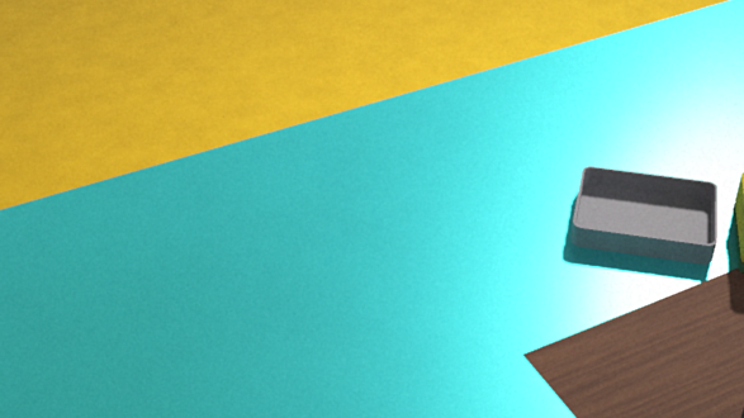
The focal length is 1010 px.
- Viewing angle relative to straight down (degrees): 52 degrees
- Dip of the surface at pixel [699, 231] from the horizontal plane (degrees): 0 degrees
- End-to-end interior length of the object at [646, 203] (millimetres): 73mm
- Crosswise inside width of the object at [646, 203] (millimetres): 55mm
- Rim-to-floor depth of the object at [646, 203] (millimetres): 12mm
